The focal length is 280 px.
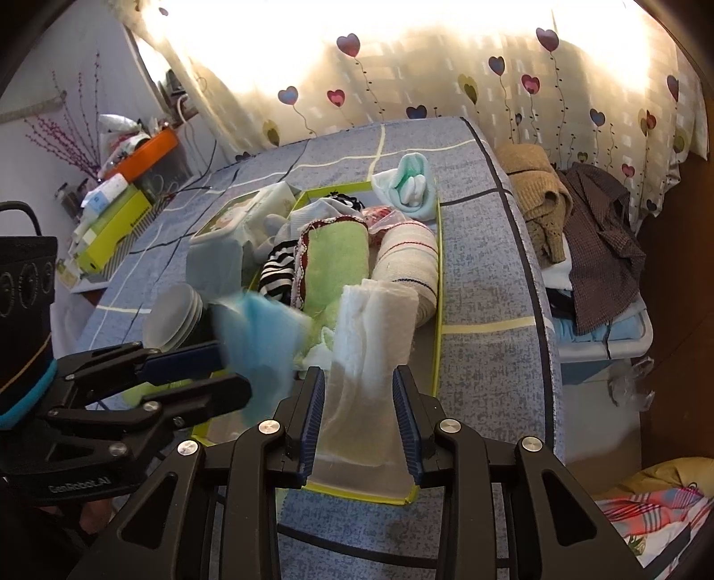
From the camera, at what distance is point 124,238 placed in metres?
0.566

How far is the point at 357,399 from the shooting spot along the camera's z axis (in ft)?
0.432

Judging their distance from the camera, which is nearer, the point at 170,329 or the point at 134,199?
the point at 170,329

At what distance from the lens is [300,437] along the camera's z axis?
0.243 ft

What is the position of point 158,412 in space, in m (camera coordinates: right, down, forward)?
(-0.080, 0.044, 0.083)

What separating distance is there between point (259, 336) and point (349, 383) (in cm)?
5.6

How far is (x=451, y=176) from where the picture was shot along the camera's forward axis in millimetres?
293

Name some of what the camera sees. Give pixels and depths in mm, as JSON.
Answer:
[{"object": "beige roll", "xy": [406, 258], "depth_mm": 171}, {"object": "folded white cloth", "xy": [375, 321], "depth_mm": 136}]

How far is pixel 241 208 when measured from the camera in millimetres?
248

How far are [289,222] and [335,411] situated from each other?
0.165 metres

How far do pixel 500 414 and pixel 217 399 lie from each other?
0.510ft

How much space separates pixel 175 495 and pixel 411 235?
190 mm

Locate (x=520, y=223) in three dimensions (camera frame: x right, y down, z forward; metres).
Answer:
(0.153, -0.075, 0.215)

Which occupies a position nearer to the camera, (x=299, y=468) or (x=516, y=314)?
(x=299, y=468)

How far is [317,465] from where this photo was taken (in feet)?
0.496

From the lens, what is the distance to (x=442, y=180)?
296 mm

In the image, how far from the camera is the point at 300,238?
19.8 cm
